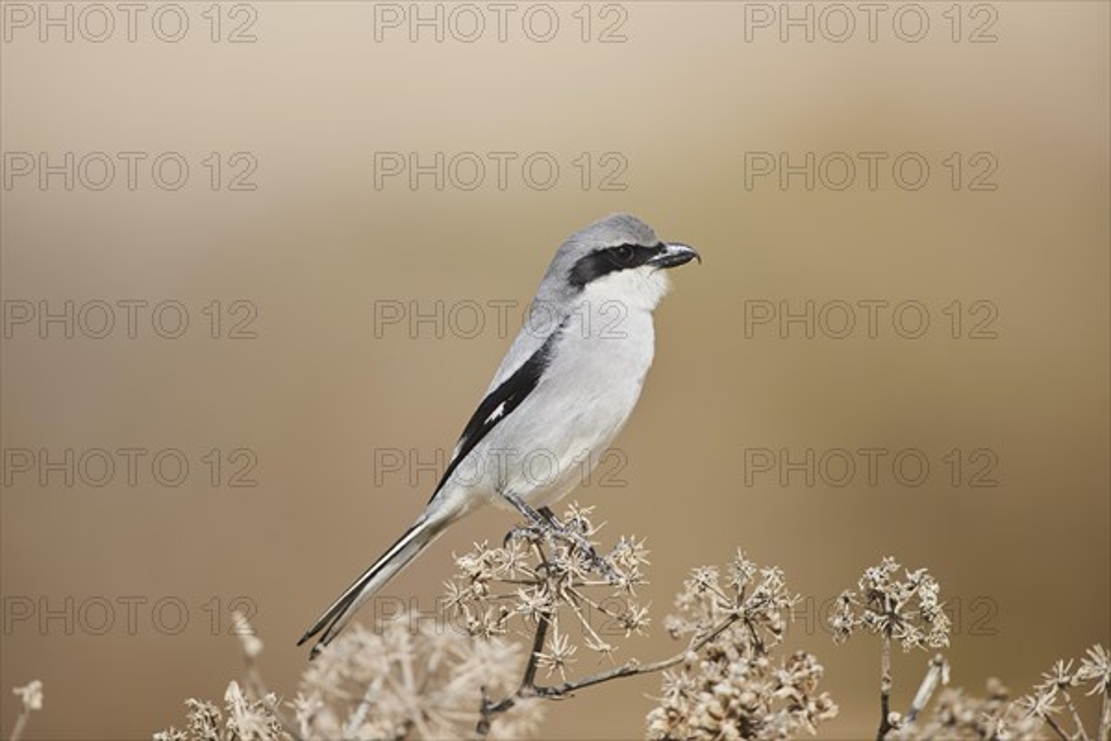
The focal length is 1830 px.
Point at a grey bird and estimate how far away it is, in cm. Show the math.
Pixel: (547, 395)
Edges: (313, 654), (661, 243)
Apparent size = sqrt((661 - 313)^2 + (654 - 243)^2) = 539 px
True size: about 22.0 cm
Depth = focal length * true size / apparent size = 1830 * 22.0 / 539 = 74.7 cm
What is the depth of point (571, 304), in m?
0.770
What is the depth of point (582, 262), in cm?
76.4
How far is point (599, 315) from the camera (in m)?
0.760
